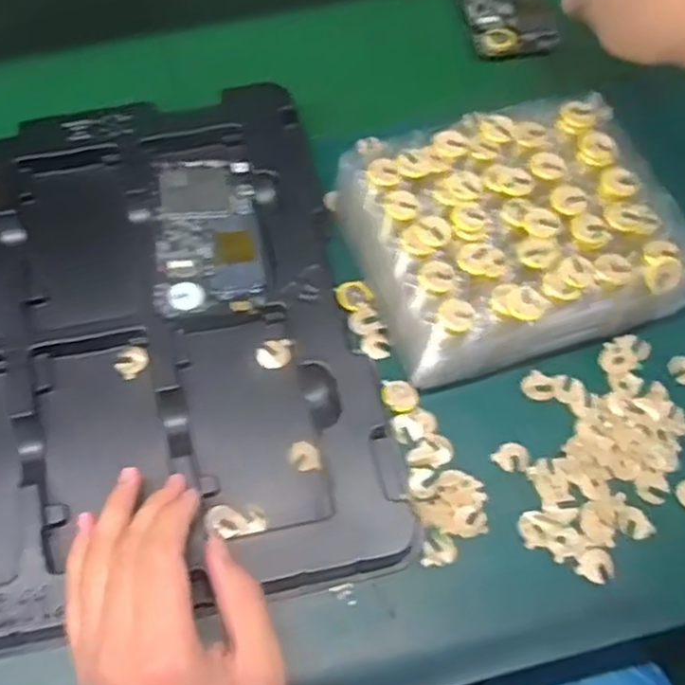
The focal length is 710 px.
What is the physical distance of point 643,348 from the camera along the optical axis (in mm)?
463

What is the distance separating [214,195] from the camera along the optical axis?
0.459 metres

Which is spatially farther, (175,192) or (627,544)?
(175,192)

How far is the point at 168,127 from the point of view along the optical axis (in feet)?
1.572

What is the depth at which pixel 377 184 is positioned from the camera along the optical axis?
0.436 meters

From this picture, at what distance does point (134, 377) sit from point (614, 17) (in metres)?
0.354

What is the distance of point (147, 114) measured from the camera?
1.575 ft

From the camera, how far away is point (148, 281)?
42.2 centimetres

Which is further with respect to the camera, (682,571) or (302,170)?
(302,170)

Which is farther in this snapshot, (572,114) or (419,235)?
(572,114)

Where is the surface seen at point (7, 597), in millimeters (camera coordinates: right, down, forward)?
(-167, 127, 331)

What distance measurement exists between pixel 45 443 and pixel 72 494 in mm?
33

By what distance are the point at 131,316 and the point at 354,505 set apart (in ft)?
0.570

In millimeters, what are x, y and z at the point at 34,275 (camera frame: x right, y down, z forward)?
(-194, -43, 429)

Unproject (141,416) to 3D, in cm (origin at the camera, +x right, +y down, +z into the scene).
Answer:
(-11.8, 4.3, 40.3)

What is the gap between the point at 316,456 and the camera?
1.318 ft

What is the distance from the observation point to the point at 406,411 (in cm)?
42.3

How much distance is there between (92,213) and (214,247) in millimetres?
88

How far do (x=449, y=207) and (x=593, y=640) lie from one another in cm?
25.0

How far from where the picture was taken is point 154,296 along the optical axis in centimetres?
41.2

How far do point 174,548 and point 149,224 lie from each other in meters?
0.223
